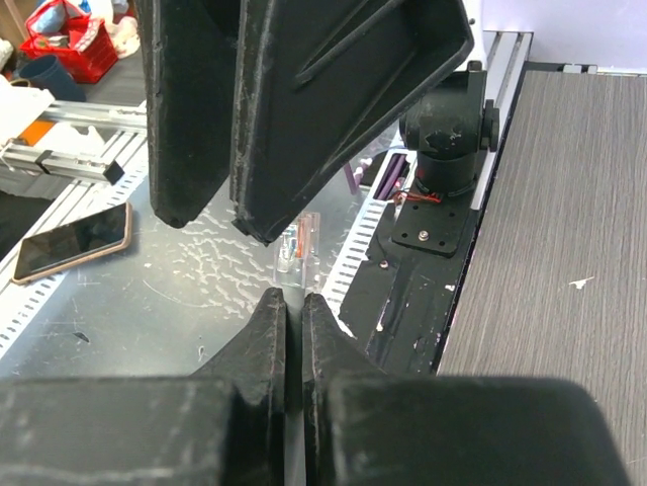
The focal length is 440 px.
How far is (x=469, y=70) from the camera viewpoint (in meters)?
0.39

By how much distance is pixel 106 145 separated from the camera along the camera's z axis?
70.8cm

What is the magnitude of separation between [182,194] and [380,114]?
0.07 meters

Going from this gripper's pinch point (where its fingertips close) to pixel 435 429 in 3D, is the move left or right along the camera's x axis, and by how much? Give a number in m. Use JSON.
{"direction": "right", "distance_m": 0.017}

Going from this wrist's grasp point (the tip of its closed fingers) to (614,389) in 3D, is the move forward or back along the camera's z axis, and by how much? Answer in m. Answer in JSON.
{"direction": "forward", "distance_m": 0.210}

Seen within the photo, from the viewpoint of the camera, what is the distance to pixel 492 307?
0.42 meters

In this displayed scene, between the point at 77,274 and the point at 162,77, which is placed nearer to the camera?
the point at 162,77

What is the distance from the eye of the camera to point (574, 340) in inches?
15.24

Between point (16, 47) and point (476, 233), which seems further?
point (16, 47)

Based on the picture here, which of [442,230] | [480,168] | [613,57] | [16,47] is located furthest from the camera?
[16,47]

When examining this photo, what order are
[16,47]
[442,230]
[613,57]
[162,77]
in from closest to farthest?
[162,77] < [442,230] < [613,57] < [16,47]

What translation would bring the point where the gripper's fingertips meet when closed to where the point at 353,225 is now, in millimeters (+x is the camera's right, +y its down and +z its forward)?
(43, -40, 358)

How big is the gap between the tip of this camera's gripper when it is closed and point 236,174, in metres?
0.06

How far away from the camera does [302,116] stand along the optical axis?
4.03 inches

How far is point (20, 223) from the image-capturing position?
2.269 ft

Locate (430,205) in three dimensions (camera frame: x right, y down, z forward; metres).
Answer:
(0.118, -0.042, 0.492)

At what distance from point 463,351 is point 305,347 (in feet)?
1.12

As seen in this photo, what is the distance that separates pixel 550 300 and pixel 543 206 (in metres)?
0.11

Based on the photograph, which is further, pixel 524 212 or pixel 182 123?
pixel 524 212

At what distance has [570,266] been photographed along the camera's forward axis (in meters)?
0.43

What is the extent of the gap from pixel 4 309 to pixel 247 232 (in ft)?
1.95

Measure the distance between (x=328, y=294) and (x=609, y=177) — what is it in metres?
0.33

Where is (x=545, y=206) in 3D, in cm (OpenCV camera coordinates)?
(23.6, -3.9, 47.4)

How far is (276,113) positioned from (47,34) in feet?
10.80

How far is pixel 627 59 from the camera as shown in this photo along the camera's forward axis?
615mm

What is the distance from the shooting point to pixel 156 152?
12.9 centimetres

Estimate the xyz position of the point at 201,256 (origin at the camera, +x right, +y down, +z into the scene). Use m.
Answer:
(-0.148, 0.017, 0.525)
